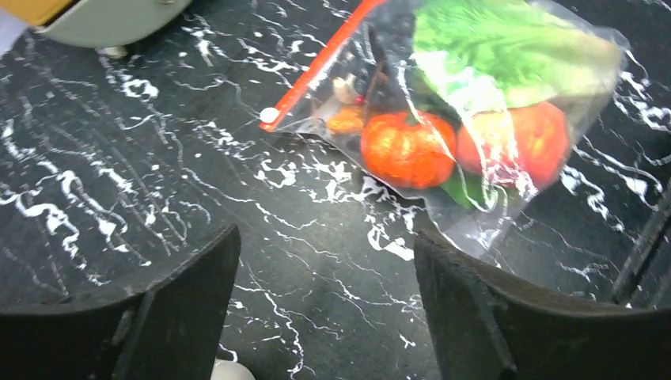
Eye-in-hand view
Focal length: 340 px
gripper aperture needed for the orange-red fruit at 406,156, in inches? 1.9 inches
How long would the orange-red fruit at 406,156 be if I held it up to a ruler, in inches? 2.8 inches
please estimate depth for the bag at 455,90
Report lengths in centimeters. 25.1 centimeters
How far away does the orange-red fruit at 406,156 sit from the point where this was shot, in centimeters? 26.2 centimeters
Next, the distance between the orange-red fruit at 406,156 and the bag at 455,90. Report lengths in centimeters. 5.9 centimeters
